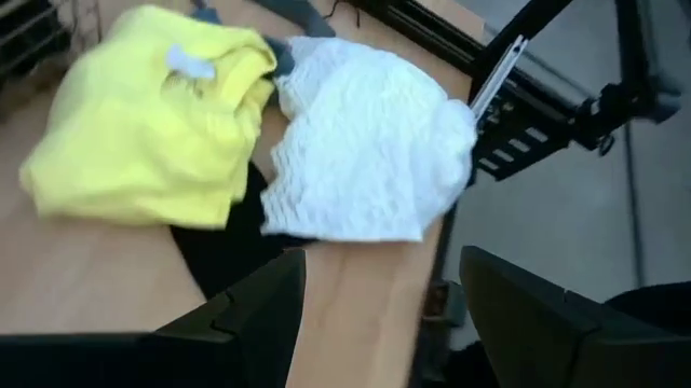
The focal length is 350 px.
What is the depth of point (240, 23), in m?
0.484
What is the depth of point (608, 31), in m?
3.062
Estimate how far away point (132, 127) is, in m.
0.302
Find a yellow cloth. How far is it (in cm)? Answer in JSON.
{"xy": [140, 119], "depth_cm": 30.4}
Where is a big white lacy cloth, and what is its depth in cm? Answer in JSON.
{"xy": [367, 151], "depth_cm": 39.8}
